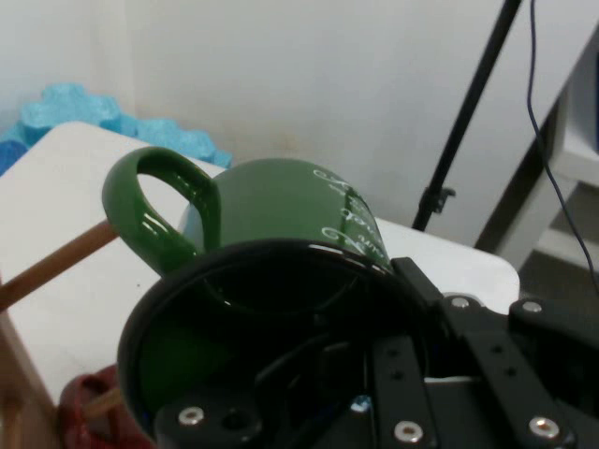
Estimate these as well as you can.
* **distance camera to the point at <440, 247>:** 662 millimetres
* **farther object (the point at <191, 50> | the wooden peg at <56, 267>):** The point at <191, 50>
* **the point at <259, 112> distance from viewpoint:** 1105 millimetres
